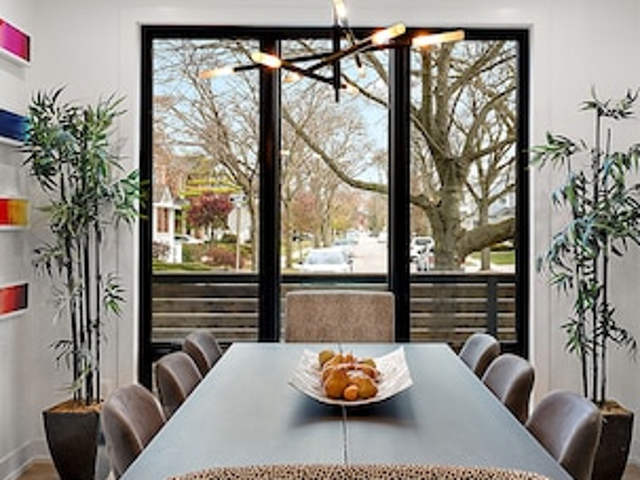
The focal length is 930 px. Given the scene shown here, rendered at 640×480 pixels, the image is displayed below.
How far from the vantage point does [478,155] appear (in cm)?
514

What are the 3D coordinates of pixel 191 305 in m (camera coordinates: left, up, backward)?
(0.71, -0.36, -5.17)

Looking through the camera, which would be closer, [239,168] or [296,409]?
[296,409]

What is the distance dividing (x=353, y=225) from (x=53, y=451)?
1949 mm

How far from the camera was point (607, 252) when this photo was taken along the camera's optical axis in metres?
4.68

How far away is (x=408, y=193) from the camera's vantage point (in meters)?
5.13

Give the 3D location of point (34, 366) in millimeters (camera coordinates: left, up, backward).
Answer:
(1511, -671, -4961)

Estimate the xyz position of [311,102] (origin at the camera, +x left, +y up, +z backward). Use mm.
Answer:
(45, 763, -5146)

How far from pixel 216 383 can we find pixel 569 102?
112 inches

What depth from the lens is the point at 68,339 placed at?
498cm

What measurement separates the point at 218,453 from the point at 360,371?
0.71 metres

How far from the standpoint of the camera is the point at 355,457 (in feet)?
6.67

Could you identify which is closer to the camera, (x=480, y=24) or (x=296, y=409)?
(x=296, y=409)

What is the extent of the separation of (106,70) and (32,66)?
1.29 ft

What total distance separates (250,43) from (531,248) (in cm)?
192

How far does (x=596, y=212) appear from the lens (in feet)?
14.7

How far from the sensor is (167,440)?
2.21 metres

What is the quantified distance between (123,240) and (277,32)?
141 centimetres

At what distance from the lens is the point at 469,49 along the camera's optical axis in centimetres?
514

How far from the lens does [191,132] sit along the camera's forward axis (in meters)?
5.17
